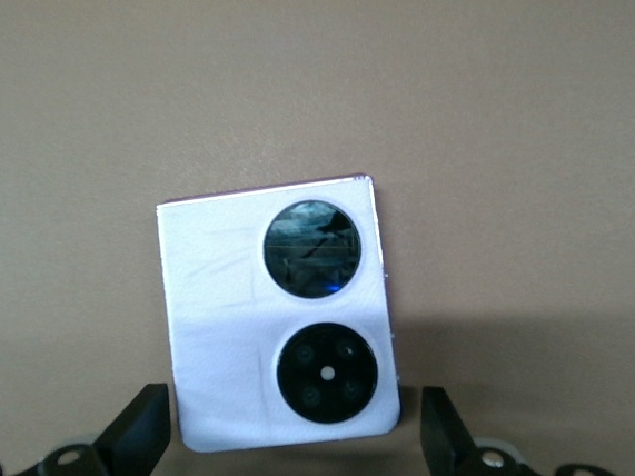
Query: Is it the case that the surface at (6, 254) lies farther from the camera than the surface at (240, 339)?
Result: yes
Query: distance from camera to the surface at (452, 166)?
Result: The distance between the camera and the surface at (452, 166) comes out to 15.7 centimeters.
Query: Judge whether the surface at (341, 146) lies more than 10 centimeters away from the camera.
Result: yes
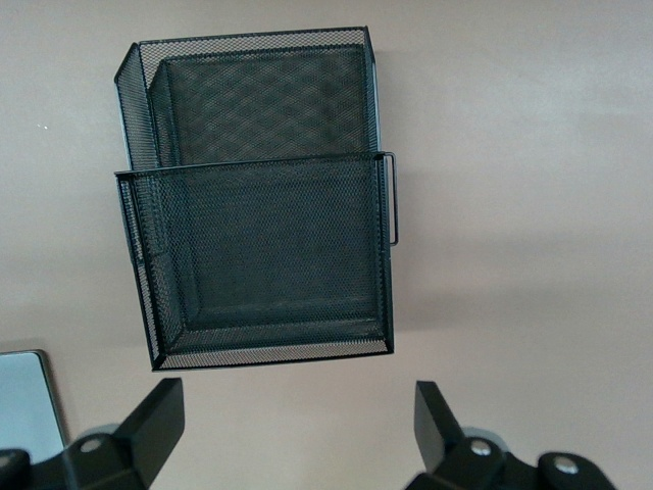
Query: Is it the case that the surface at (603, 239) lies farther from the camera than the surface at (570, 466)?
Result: yes
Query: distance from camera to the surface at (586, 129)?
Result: The distance between the camera and the surface at (586, 129) comes out to 50.3 centimeters.
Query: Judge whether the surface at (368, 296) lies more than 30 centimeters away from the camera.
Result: yes
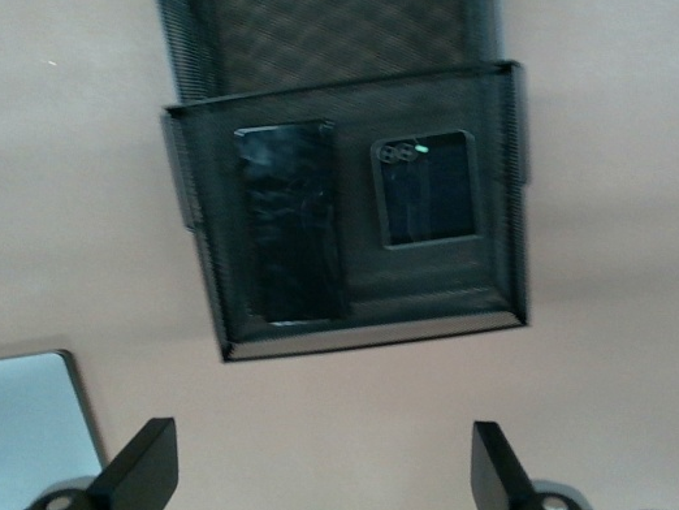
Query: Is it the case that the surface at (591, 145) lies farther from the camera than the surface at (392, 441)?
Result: no
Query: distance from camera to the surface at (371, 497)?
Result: The distance between the camera and the surface at (371, 497) comes out to 61.6 centimeters.
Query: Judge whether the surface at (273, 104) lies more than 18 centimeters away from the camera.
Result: yes
